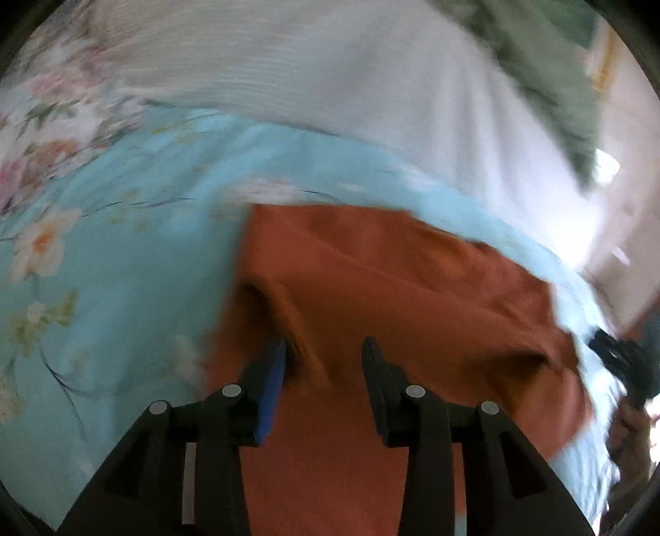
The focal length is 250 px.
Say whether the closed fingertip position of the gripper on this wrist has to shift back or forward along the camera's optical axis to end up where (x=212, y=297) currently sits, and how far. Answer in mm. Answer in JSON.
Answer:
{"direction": "forward", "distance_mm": 37}

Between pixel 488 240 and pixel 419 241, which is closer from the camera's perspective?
pixel 419 241

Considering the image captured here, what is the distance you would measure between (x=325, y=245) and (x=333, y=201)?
0.080 meters

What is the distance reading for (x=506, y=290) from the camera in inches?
11.60

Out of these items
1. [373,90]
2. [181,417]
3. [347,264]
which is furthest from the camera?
[373,90]

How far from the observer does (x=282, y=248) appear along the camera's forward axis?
19.5 centimetres

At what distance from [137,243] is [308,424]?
18.6 centimetres

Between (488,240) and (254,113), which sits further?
(488,240)

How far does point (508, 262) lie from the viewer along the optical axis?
1.045 feet

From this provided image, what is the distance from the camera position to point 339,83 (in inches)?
11.06

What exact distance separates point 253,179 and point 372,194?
14.2cm

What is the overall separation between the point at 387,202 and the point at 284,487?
1.000ft

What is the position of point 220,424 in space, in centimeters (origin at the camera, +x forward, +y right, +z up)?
(6.1, -3.0, -4.3)

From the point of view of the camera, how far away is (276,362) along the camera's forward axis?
97mm

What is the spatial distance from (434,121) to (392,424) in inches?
16.18

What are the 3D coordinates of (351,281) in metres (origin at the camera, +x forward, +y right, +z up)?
(0.197, 0.021, -0.004)

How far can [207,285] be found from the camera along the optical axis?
0.561 feet

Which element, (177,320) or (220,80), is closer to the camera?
(177,320)

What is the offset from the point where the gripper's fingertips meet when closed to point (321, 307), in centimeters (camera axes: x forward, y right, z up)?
(4.6, -0.2, 1.4)

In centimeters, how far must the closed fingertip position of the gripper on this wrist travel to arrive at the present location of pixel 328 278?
7.0

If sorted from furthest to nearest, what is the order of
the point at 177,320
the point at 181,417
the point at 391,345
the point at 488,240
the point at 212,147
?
the point at 488,240 > the point at 212,147 > the point at 391,345 > the point at 177,320 > the point at 181,417

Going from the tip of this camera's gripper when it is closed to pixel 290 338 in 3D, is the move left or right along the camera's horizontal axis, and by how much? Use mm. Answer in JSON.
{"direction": "left", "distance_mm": 21}

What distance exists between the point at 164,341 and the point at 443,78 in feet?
1.491

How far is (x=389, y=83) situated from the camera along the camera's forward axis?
279 millimetres

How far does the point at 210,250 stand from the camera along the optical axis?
0.613ft

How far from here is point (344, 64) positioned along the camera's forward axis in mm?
258

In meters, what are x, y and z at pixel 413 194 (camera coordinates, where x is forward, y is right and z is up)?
(0.334, 0.126, 0.117)
